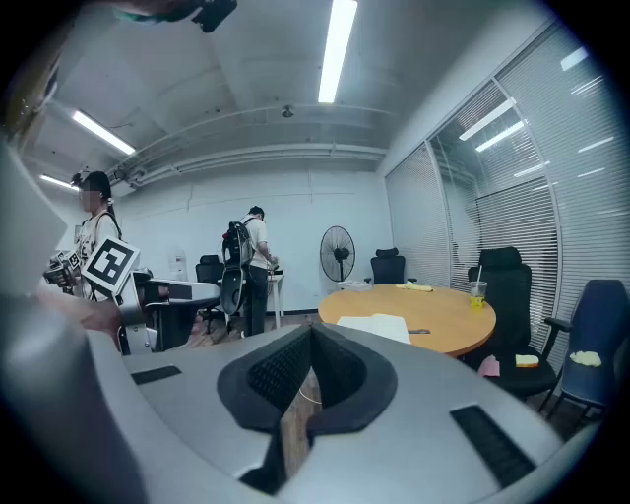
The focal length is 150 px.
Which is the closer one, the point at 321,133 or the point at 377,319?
the point at 377,319

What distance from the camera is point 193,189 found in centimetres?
240.8

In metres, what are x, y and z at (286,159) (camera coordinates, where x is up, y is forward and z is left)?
(1.698, 2.593, 0.513)

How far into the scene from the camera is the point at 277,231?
2505 millimetres

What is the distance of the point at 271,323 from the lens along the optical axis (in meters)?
2.12

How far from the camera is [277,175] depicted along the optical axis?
2559 mm

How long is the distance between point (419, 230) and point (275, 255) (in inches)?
88.02

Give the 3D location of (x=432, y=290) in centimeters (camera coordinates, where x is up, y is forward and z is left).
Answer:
(-31.0, 87.8, -85.7)

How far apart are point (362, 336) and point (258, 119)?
10.051 ft

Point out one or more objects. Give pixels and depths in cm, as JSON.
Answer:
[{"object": "notebook", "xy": [379, 324], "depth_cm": 52.7}]

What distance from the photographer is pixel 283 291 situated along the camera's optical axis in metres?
2.46

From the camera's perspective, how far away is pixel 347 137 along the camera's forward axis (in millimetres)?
2479

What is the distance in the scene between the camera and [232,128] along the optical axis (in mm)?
1947

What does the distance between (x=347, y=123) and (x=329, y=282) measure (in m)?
2.83

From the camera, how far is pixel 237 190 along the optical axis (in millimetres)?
2481

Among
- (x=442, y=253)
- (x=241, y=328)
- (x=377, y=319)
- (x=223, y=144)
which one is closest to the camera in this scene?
(x=377, y=319)

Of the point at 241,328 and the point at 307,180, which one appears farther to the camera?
the point at 307,180

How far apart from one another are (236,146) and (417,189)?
10.371 feet
